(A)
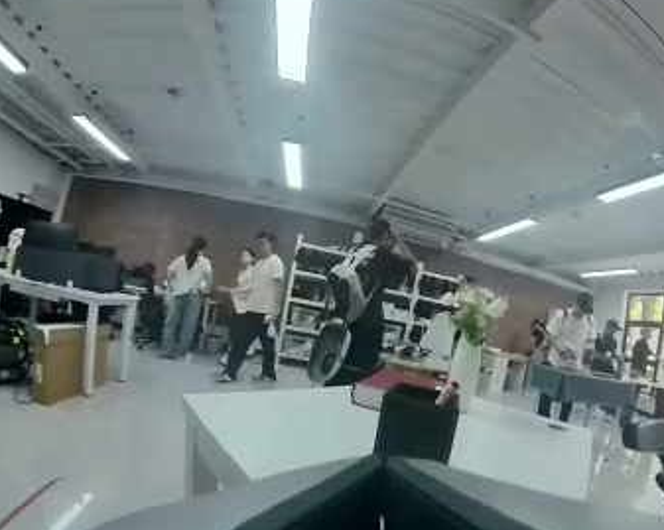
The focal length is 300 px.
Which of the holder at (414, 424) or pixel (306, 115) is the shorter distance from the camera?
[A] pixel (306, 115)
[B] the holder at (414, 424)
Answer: B
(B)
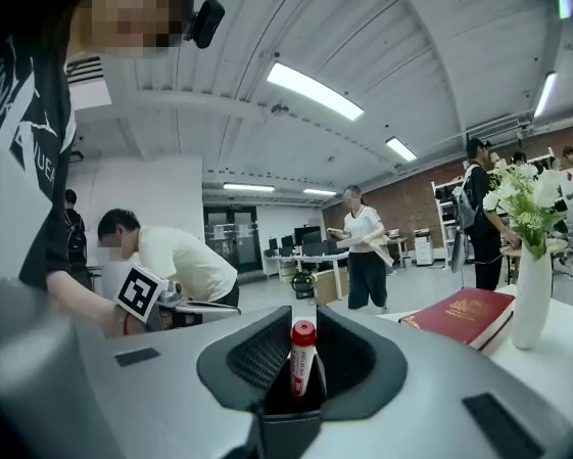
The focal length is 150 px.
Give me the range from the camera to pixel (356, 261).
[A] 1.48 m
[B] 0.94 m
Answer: A
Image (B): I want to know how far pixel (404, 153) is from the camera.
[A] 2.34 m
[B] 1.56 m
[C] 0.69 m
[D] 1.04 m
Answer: A
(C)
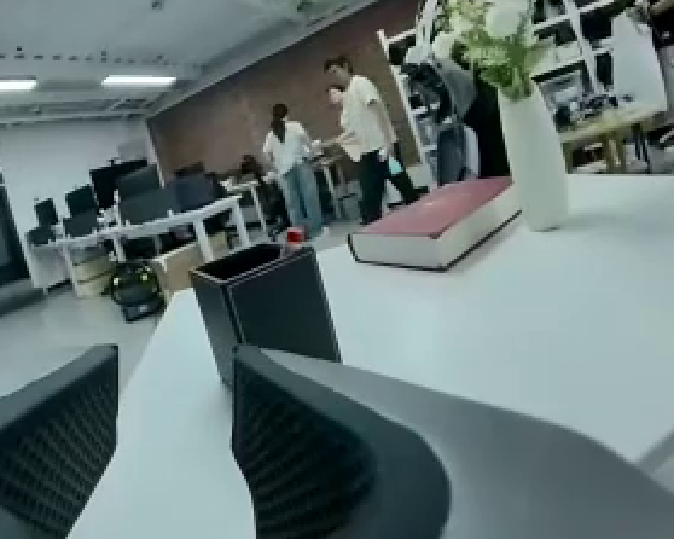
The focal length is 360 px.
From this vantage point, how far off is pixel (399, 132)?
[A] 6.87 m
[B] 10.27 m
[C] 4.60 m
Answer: C
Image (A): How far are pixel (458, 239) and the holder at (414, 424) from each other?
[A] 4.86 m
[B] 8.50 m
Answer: A
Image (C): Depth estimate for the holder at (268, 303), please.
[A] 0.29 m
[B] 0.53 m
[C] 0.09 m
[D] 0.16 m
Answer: A
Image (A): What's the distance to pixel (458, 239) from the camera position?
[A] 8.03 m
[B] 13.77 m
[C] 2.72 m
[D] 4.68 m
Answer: D
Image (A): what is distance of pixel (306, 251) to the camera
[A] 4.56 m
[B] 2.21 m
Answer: A
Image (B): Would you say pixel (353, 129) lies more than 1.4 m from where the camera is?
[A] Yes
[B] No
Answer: A
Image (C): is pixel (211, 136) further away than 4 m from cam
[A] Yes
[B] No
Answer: A
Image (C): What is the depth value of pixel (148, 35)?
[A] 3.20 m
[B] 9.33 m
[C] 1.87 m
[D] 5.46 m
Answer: A
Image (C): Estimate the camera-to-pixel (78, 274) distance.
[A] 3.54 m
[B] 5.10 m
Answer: A
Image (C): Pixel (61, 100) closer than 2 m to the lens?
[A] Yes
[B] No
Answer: B
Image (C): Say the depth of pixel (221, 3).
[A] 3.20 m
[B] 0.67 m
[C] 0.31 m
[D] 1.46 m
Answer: A
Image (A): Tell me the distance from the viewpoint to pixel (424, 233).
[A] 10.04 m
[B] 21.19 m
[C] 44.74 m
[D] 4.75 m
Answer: D
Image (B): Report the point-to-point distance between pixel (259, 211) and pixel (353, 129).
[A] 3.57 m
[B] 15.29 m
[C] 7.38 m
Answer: A
